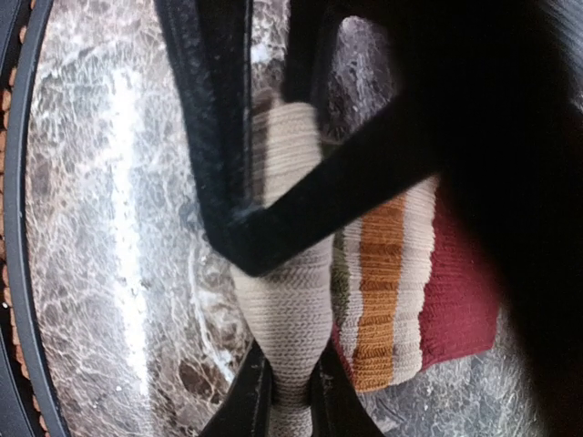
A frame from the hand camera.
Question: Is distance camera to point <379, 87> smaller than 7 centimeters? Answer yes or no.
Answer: No.

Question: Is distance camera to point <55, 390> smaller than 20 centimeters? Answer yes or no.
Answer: Yes.

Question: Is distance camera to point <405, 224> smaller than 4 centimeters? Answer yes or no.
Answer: No.

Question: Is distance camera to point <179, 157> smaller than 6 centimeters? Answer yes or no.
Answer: No.

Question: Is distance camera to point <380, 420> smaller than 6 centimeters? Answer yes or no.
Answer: No.

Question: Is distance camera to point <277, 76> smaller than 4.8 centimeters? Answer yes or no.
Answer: No.

